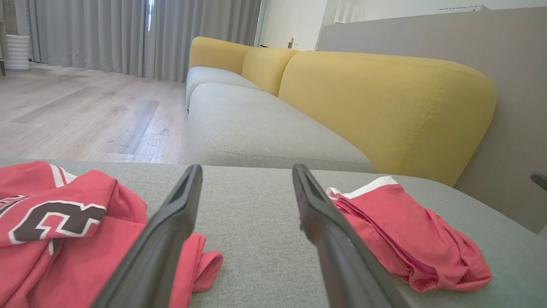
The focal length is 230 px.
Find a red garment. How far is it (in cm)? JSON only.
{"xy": [20, 268], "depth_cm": 14.0}
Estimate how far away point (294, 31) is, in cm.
216.6
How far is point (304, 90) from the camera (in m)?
1.309
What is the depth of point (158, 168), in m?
0.382
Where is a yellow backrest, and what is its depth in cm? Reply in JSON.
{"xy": [407, 105], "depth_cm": 69.5}
